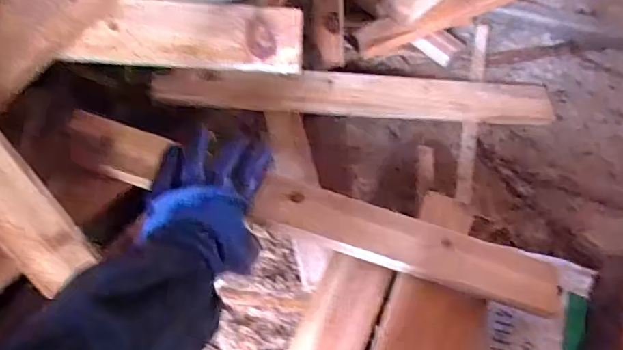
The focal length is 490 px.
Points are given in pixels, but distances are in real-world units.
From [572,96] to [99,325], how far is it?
0.657 metres

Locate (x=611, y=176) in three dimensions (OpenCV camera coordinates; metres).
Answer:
(0.371, 0.001, 0.606)

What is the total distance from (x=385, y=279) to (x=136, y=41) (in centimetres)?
31.6

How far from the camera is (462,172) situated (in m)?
0.598

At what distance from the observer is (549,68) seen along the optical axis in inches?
27.62

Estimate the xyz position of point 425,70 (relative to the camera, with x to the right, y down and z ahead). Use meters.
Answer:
(0.159, -0.146, 0.684)

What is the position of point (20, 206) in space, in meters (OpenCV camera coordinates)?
(-0.235, 0.025, 0.396)

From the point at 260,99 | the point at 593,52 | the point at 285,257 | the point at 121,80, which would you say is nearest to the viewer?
the point at 285,257

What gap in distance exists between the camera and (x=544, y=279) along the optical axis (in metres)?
0.465

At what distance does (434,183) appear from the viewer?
0.579 m

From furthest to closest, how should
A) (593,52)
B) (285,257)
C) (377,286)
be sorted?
(593,52) → (285,257) → (377,286)

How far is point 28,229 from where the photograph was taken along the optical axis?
0.404 metres

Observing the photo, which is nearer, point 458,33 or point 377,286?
point 377,286

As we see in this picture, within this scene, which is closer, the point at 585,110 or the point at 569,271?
the point at 569,271

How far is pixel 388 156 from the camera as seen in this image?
620mm

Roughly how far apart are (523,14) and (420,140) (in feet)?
0.988

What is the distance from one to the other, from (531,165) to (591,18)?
310 millimetres

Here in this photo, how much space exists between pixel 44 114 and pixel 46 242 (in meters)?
0.250

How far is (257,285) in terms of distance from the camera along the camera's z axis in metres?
0.506

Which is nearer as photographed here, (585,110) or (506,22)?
(585,110)

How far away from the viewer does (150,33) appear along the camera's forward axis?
0.416m

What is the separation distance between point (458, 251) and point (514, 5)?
18.12 inches

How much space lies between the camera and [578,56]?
72.0 centimetres
